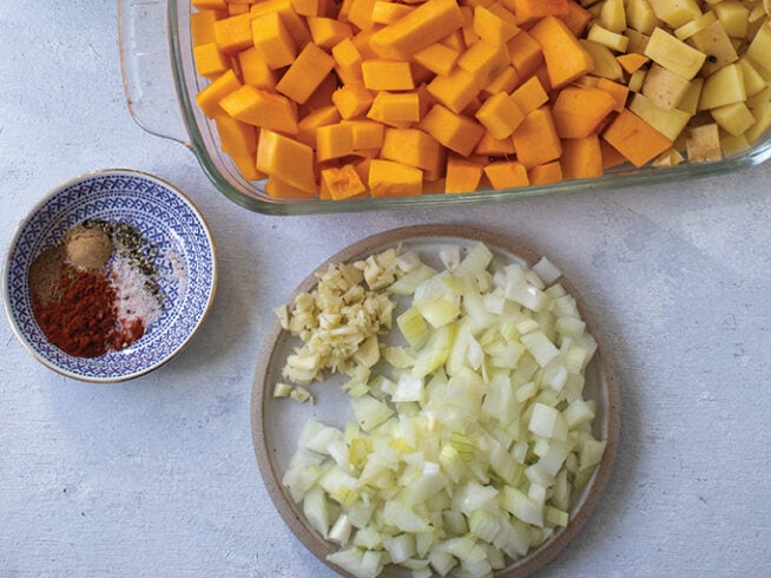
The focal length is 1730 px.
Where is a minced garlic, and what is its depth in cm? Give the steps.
Position in the image: (341, 320)
Edges: (284, 394), (391, 250)
Apparent span = sqrt((391 - 284)**2 + (394 - 250)**2) = 179 px
Physical span ~ 8.3 cm
Depth = focal length * physical span / apparent span = 1730 * 8.3 / 179 = 80.2 cm
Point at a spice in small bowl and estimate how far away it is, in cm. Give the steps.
Position in the image: (94, 289)
Edges: (63, 349), (130, 224)
Apparent span = sqrt((130 - 63)**2 + (349 - 224)**2) = 142 px
Physical span ~ 6.7 cm
Depth = focal length * physical span / apparent span = 1730 * 6.7 / 142 = 81.6 cm
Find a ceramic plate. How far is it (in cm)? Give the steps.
Position in the image: (336, 411)
Edges: (251, 392), (613, 454)
Apparent span = sqrt((613 - 251)**2 + (454 - 392)**2) = 367 px
Physical span ~ 16.9 cm
Depth = focal length * physical span / apparent span = 1730 * 16.9 / 367 = 79.7 cm
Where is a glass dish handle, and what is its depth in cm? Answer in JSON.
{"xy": [149, 27], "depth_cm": 81.7}
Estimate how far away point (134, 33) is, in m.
0.816
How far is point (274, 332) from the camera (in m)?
0.801
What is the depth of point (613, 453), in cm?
78.3
